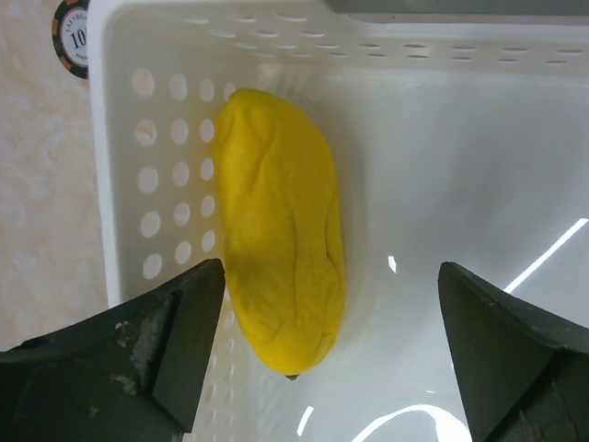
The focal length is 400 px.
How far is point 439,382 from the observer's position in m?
0.185

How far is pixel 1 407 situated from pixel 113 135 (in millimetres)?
80

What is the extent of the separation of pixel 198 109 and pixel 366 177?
7.5 centimetres

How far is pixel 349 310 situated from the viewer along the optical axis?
19.3 centimetres

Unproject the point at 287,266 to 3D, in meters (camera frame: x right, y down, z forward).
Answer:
(-0.002, 0.017, 0.151)

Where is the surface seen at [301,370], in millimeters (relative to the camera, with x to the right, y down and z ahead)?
(3, 64, 171)

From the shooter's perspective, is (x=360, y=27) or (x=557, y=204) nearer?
(x=360, y=27)

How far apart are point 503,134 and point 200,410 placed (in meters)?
0.183

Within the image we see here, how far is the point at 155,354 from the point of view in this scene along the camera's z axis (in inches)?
3.76

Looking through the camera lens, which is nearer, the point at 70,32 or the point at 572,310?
the point at 572,310

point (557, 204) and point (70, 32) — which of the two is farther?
point (70, 32)

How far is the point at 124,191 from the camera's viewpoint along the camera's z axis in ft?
0.409

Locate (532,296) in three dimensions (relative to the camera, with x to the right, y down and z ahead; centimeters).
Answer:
(10.1, 3.2, 16.0)

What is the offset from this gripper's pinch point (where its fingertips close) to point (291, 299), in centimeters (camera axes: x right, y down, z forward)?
(-1.4, 1.1, 0.6)

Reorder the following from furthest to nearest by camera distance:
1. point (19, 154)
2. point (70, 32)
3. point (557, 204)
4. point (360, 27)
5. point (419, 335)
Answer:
point (19, 154) → point (70, 32) → point (419, 335) → point (557, 204) → point (360, 27)

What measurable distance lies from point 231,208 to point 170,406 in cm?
7.0

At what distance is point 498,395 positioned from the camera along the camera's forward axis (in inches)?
3.58

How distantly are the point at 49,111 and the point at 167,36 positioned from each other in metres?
0.149

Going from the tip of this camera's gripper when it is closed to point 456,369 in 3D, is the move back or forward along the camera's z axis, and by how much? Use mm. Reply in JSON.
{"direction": "back", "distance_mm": 25}

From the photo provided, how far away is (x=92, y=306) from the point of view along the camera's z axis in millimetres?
259

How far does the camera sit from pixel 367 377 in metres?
0.198

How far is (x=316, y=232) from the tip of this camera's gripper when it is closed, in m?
0.017

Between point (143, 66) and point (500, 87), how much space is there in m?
0.126

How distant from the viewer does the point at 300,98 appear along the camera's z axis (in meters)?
0.176

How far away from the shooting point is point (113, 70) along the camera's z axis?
0.115 metres

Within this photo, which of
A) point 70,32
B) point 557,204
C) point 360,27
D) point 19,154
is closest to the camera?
point 360,27

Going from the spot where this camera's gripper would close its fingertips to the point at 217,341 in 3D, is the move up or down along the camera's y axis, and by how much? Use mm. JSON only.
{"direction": "down", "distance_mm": 38}
